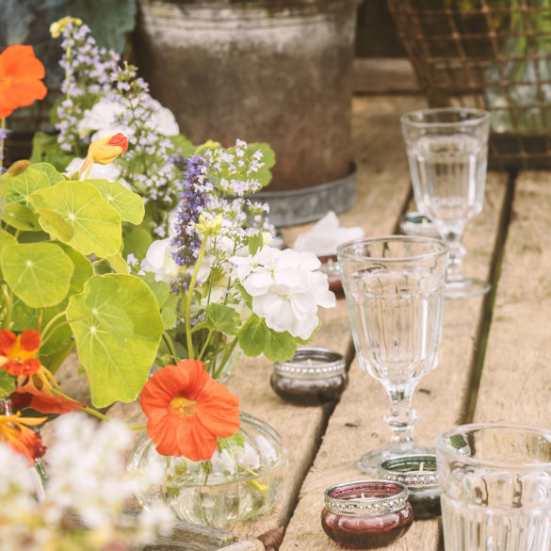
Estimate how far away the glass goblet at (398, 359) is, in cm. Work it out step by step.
Edge pixels: (390, 236), (411, 453)
True size ~ 14.1 cm
Size in pixels = sqrt((411 - 390)**2 + (453 - 236)**2) = 218 px
Focal length ~ 2390 px
Distance from the camera = focal length * true size / size in pixels = 2390 * 14.1 / 218 = 154.6 cm
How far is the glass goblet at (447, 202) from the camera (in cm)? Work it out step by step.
Edge pixels: (448, 108), (447, 298)
True size ~ 15.5 cm
Size in pixels = sqrt((448 - 447)**2 + (298 - 108)**2) = 190 px
Distance from the camera = focal length * true size / size in pixels = 2390 * 15.5 / 190 = 195.0 cm
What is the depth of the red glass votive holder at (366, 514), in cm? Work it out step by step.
Edge pixels: (321, 514), (413, 514)
True size ~ 5.6 cm
Size in pixels = 413 - 321 = 92 px
Distance from the camera = focal length * true size / size in pixels = 2390 * 5.6 / 92 = 145.5 cm
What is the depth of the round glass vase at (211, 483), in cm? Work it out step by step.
Edge pixels: (129, 466), (287, 466)
True size ~ 9.8 cm
Size in pixels = 287 - 129 = 158 px
Distance from the camera = focal length * true size / size in pixels = 2390 * 9.8 / 158 = 148.2 cm
